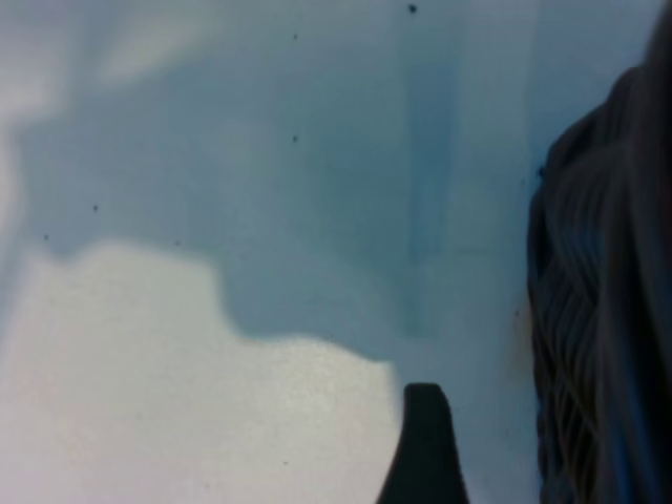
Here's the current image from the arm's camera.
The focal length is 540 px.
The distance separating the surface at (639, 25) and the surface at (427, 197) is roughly 0.06 m.
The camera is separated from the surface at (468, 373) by 0.14 m.
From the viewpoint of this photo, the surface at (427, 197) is 0.12 m away.
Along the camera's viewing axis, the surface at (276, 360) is 0.13 m out.
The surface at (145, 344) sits 0.13 m from the camera.
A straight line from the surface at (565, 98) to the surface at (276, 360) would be 0.09 m long.
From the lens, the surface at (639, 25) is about 0.12 m away.
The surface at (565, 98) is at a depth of 0.12 m.
